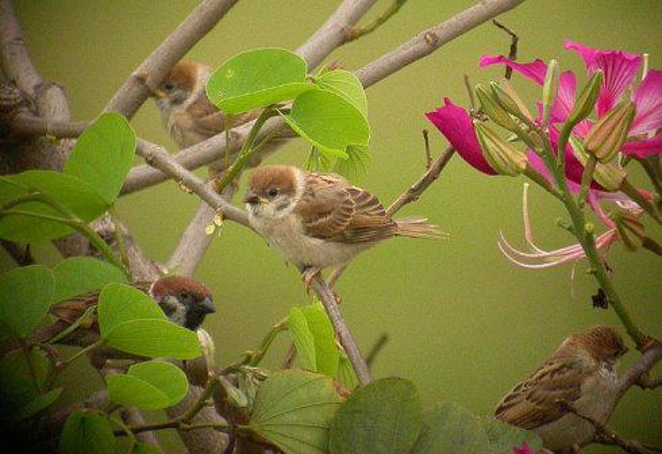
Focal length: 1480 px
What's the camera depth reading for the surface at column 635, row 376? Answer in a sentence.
The camera is 20.0 in from the surface at column 635, row 376.
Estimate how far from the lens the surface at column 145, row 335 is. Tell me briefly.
About 19.4 in.
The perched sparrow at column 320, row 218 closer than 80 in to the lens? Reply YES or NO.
YES
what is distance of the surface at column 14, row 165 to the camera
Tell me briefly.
Looks like 28.1 in.
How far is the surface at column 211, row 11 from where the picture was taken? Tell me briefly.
25.4 in.
